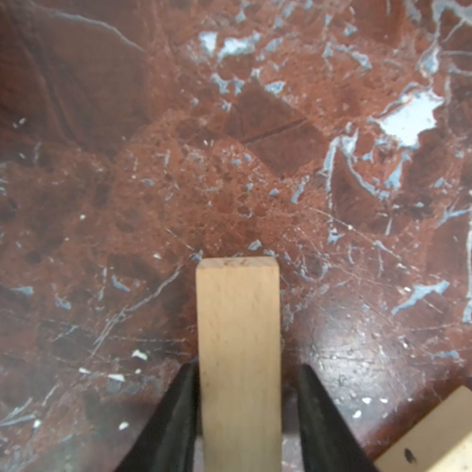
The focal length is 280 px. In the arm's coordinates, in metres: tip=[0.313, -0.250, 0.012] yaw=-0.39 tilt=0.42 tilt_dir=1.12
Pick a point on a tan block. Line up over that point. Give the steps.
Tan block: at (238, 321)
Where the gripper would land: (247, 385)
Offset right in the image: about -0.003 m
Offset up in the image: about 0.025 m
Image right, in the arm's axes = (cos(yaw), sin(yaw)) = (cos(-0.39), sin(-0.39)) = (0.925, -0.380)
Image up, in the arm's axes = (-sin(yaw), cos(yaw)) = (0.380, 0.925)
Move = offset right * image right + offset up * image up = -0.003 * (0.925, -0.380) + 0.025 * (0.380, 0.925) = (0.007, 0.024) m
New position = tip + move = (0.313, -0.250) + (0.007, 0.024) = (0.320, -0.226) m
Length of the move = sqrt(0.007^2 + 0.024^2) = 0.025 m
Lined up before moving (within 0.02 m)? 0.025 >= 0.02, so no
